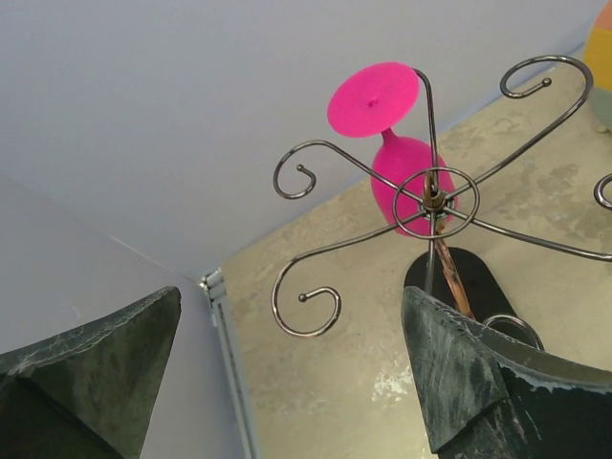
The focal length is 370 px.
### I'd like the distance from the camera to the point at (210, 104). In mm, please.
~508 millimeters

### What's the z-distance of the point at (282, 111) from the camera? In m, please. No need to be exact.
~0.55 meters

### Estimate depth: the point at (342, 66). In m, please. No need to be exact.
~0.53 meters

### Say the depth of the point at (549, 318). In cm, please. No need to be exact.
~46 centimeters

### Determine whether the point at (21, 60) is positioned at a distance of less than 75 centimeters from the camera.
yes

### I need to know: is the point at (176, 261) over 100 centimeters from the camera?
no

